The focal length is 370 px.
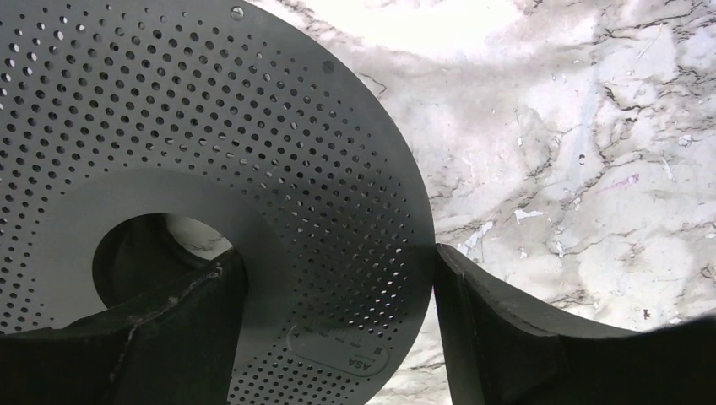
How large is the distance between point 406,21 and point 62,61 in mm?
134

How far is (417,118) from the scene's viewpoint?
18.8 centimetres

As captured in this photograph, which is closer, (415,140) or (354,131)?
(354,131)

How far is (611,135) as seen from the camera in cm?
20.1

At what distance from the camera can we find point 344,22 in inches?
6.63

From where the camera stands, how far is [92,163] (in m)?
0.114

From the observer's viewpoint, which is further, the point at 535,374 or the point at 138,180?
the point at 138,180

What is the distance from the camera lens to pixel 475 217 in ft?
0.694

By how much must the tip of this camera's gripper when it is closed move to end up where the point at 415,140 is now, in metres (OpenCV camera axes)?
(0.036, -0.054, 0.043)

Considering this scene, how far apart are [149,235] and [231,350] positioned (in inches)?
3.15

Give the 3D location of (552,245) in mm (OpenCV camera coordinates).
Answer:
(118, 24, 224)

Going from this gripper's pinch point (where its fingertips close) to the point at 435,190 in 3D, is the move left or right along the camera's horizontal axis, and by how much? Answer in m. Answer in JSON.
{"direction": "right", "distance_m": 0.048}

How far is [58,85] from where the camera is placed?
0.105 m

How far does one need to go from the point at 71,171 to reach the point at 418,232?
0.113 meters

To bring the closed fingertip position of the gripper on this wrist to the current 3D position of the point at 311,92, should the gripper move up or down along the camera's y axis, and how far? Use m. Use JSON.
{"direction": "up", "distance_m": 0.053}

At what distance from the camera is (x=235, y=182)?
0.383 feet

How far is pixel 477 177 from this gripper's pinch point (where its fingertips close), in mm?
96

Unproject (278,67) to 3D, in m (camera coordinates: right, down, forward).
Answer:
(-0.024, -0.040, 0.105)

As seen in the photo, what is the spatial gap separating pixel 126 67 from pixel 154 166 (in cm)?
3.0

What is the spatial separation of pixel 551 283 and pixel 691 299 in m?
0.108

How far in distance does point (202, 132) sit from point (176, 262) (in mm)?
95

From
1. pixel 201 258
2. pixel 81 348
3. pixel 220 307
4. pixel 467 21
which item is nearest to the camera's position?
pixel 81 348

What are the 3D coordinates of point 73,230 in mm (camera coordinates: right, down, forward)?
(-94, 8, 118)

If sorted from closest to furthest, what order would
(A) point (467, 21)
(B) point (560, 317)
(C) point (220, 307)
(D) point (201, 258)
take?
(B) point (560, 317)
(C) point (220, 307)
(A) point (467, 21)
(D) point (201, 258)

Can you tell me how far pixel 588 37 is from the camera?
0.594 feet

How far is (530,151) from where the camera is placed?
0.656ft
